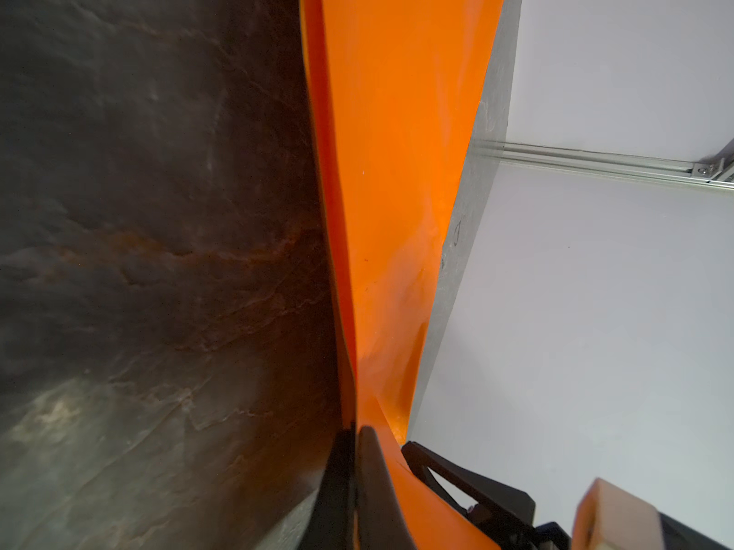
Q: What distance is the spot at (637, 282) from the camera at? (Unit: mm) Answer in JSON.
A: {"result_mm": 661}
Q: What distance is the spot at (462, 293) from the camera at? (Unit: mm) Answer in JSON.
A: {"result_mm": 750}
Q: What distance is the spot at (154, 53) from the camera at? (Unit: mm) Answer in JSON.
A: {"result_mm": 67}
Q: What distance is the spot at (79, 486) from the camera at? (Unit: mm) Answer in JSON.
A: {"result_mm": 78}
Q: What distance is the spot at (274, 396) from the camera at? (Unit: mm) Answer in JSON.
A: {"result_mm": 151}
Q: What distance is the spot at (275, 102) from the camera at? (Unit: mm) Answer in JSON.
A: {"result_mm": 101}
